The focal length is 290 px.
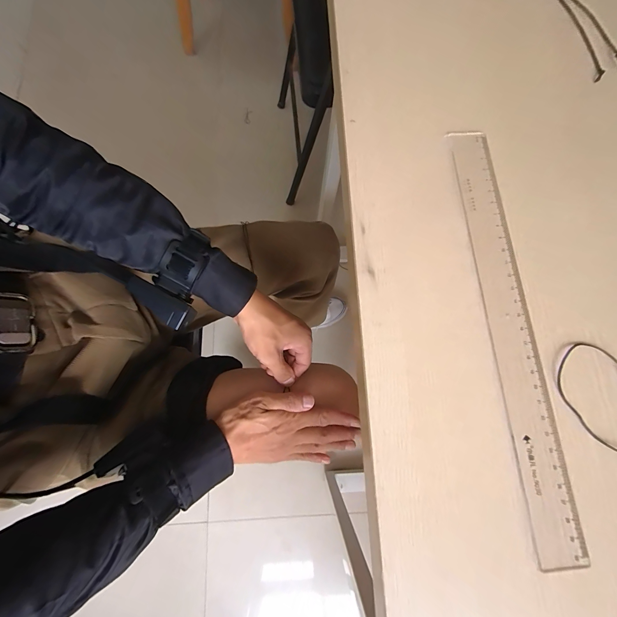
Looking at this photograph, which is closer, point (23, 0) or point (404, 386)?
point (404, 386)

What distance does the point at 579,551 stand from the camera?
0.18 meters

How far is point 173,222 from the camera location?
281 millimetres

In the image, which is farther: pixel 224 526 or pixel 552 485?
pixel 224 526

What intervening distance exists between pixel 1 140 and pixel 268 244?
0.29 m

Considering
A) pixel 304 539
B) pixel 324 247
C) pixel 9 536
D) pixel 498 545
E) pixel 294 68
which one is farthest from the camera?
pixel 294 68

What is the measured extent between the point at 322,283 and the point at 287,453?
0.27 metres

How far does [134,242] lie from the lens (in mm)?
269

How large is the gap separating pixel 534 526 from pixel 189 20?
4.801 feet

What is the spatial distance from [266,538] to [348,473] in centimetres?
27.0

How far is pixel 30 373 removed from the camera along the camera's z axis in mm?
309

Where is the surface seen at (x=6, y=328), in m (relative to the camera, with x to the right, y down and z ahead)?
(-0.298, 0.020, 0.287)

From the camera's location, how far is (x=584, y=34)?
0.26 m

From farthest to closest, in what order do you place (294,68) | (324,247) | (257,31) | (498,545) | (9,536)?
1. (257,31)
2. (294,68)
3. (324,247)
4. (9,536)
5. (498,545)

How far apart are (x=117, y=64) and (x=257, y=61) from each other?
2.760 feet

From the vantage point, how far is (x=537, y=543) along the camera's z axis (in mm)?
177

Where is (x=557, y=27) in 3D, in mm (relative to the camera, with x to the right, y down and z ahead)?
(239, -269, 279)

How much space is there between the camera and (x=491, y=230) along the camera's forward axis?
21.9 cm

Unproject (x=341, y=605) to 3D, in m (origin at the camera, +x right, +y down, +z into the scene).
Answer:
(0.182, 1.637, 1.609)

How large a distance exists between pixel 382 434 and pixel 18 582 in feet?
0.89

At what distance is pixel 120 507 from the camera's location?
258 mm

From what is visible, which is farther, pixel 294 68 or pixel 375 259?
pixel 294 68

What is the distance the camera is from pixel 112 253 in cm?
27.9
